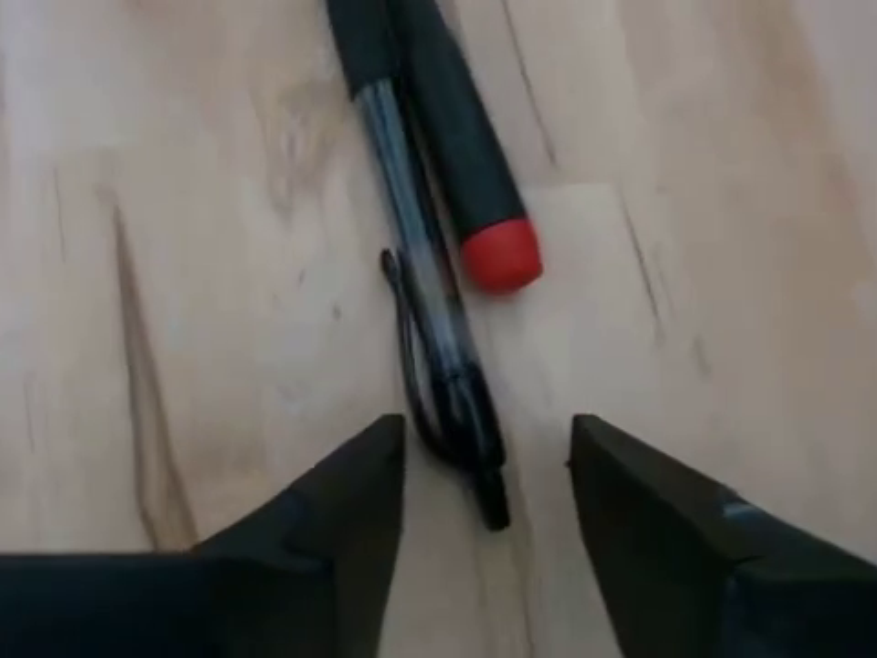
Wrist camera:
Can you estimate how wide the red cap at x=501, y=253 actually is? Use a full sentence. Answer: The red cap at x=501, y=253 is roughly 1.4 centimeters across.
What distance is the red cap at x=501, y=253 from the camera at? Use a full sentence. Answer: The range from the camera to the red cap at x=501, y=253 is 10.6 centimeters.
